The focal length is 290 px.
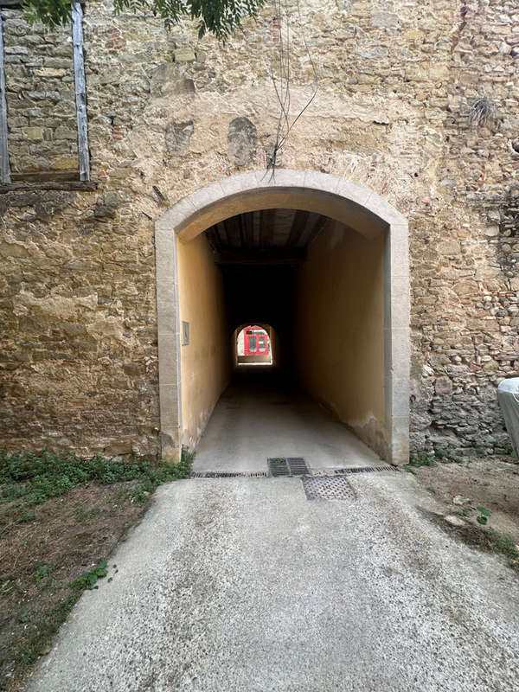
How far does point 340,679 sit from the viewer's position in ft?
4.20

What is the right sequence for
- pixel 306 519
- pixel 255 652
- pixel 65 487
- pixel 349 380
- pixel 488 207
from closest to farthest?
pixel 255 652 → pixel 306 519 → pixel 65 487 → pixel 488 207 → pixel 349 380

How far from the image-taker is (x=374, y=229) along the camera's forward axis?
3.62m

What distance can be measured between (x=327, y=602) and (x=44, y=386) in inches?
135

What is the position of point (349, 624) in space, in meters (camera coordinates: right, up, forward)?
(0.48, -1.50, 1.54)

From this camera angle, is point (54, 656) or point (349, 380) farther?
point (349, 380)

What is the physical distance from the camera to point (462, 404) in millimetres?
3492

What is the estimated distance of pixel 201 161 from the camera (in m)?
3.29

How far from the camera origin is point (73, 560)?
2.04 m

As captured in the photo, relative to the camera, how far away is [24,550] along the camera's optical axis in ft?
6.99

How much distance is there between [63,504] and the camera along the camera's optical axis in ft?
8.89

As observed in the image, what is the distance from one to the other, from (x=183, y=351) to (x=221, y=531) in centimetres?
212

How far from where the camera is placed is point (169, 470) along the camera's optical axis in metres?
3.21

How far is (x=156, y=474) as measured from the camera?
313 centimetres

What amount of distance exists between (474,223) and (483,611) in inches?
148

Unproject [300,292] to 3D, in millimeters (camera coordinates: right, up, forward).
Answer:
(1192, 1543, 8289)

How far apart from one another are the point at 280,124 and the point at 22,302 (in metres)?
3.60

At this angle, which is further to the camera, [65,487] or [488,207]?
[488,207]

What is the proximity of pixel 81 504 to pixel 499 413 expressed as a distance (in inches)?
187

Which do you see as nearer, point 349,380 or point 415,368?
point 415,368

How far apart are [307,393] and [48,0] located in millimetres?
7501

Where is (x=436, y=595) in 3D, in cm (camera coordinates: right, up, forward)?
(107, -150, 172)

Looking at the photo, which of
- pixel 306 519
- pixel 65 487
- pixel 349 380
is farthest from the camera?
pixel 349 380
